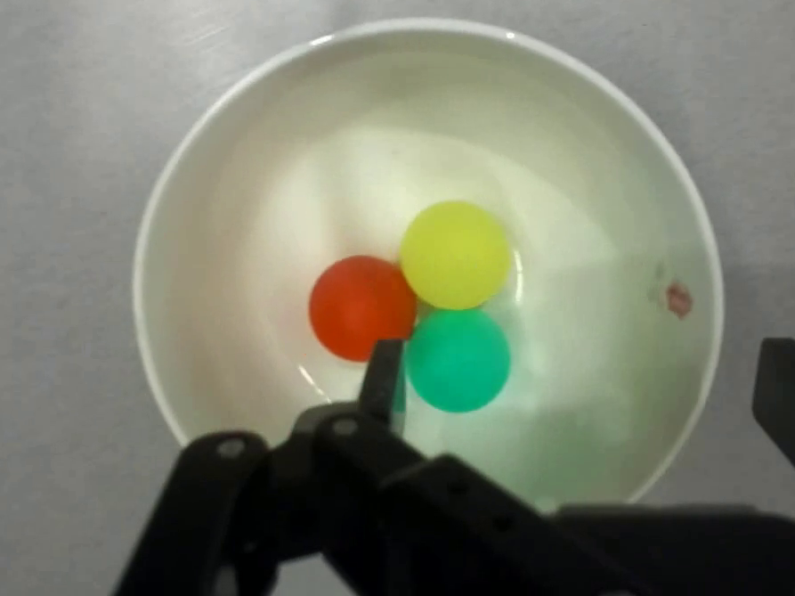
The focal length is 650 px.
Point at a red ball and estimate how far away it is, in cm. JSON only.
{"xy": [361, 308], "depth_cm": 22.8}
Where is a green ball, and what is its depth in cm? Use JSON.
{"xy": [458, 361], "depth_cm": 23.7}
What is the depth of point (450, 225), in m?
0.227
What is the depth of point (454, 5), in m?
0.244
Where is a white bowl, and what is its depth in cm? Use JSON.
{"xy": [590, 301], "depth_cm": 25.1}
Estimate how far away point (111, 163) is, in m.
0.264
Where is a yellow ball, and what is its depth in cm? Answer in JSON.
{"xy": [456, 255], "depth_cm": 22.7}
